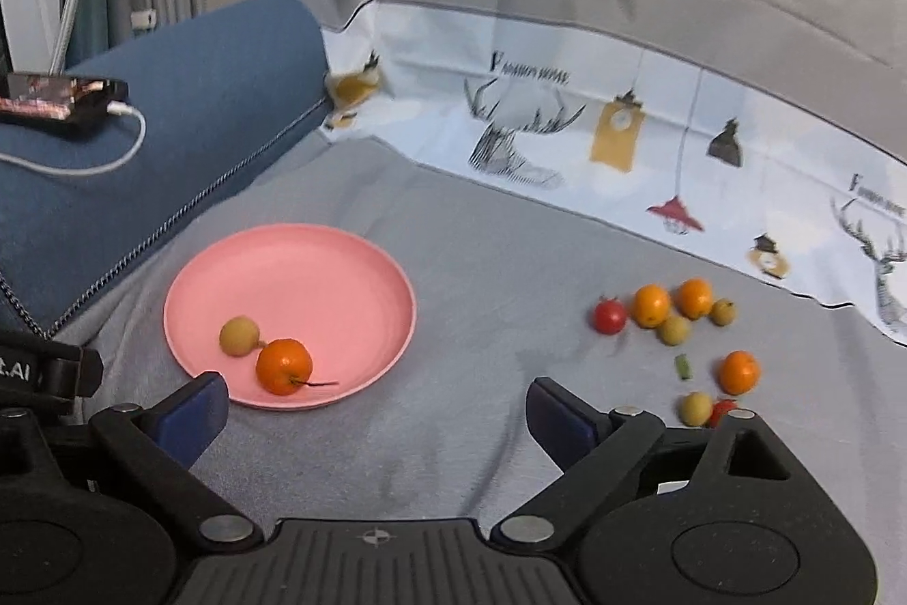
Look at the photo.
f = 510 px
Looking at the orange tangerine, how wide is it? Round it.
I'd say 4 centimeters.
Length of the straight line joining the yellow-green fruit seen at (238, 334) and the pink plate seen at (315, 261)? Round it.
Best guess: 11 centimeters.
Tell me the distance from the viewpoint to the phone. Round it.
I'd say 35 centimeters.
